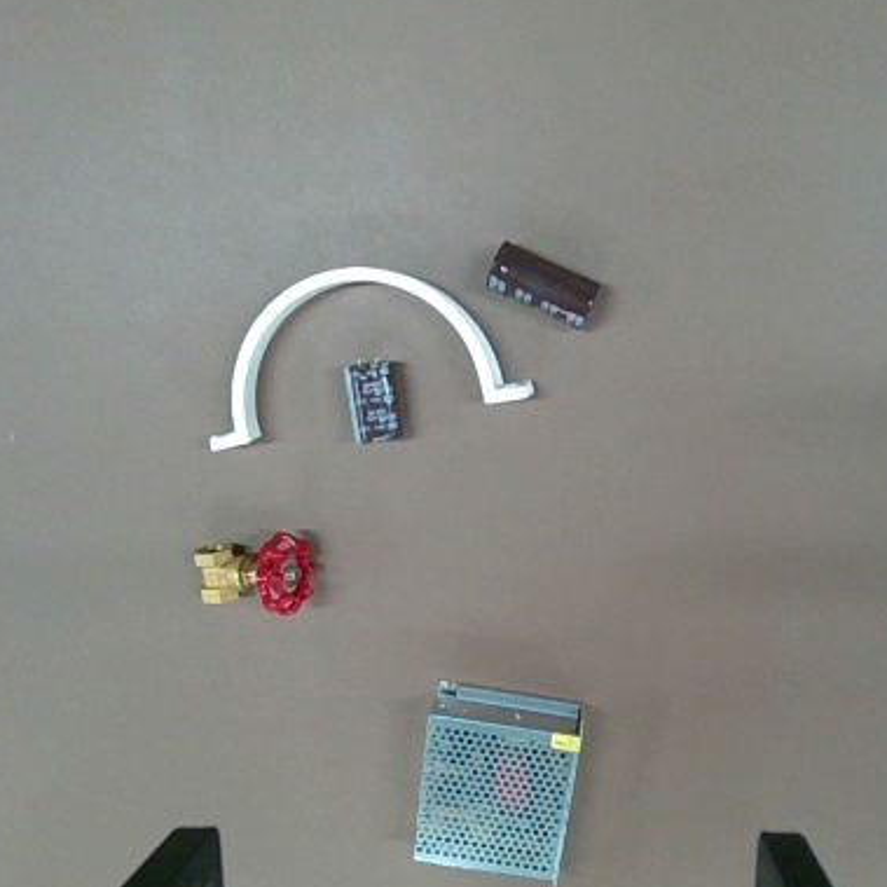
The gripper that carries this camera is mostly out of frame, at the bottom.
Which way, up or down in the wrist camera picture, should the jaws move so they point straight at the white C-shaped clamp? up
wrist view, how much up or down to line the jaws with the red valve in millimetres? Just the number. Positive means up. +12
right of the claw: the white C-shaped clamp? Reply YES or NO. NO.
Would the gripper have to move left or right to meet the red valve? left
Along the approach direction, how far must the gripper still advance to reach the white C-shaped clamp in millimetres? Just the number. 396
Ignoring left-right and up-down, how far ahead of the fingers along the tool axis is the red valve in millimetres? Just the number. 404
